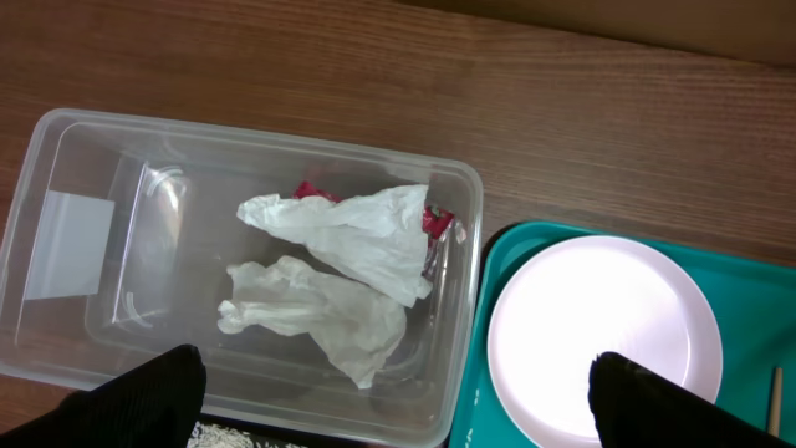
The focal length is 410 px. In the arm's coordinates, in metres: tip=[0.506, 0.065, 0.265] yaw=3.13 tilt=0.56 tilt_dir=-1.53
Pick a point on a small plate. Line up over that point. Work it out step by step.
Small plate: pixel (598, 298)
Where the gripper would land: (405, 298)
Error right in the picture: about 0.165 m
Error up in the picture: about 0.000 m
Picture right, in the arm's axes = (cos(yaw), sin(yaw)) = (cos(3.13), sin(3.13)) = (-1.000, 0.012)
Picture up, in the arm's axes = (-sin(yaw), cos(yaw)) = (-0.012, -1.000)
Move = error right * picture right + error up * picture up = 0.165 * (-1.000, 0.012) + 0.000 * (-0.012, -1.000) = (-0.165, 0.002) m
Goal = tip + move = (0.506, 0.065) + (-0.165, 0.002) = (0.341, 0.067) m
Distance to move = sqrt((-0.165)^2 + 0.002^2) = 0.165 m
Lined up to begin with (within 0.02 m)? 0.165 >= 0.02, so no
